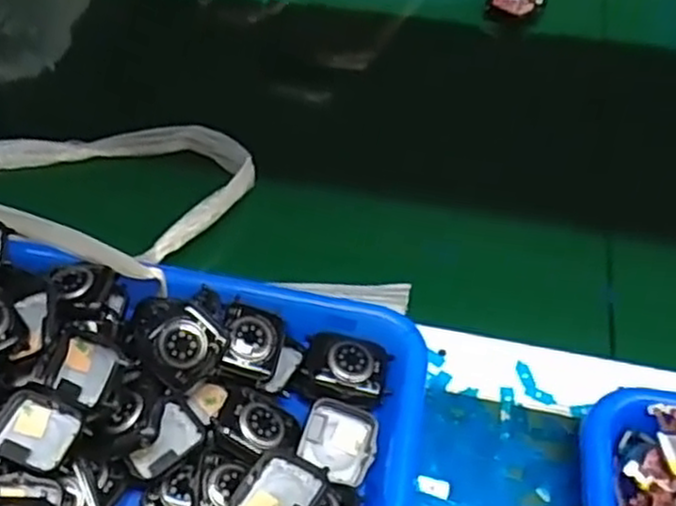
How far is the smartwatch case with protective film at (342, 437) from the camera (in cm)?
37.9
